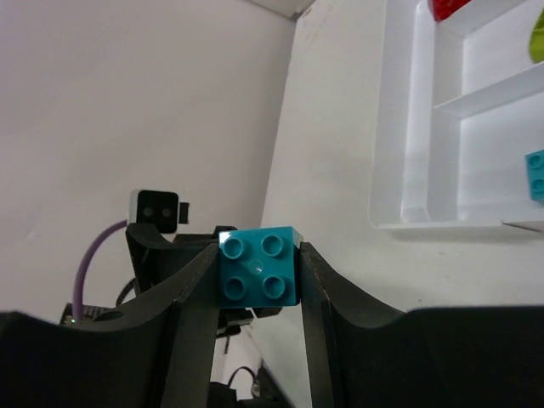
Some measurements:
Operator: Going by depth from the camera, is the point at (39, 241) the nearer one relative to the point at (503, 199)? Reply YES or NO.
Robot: NO
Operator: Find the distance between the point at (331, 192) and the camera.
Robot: 488 millimeters
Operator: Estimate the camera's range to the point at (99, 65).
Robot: 658 millimeters
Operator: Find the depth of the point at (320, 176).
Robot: 524 millimeters
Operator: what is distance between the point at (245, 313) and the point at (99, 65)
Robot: 619 millimeters
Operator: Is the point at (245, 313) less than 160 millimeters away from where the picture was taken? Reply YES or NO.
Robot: NO
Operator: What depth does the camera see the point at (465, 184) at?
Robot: 280 millimeters
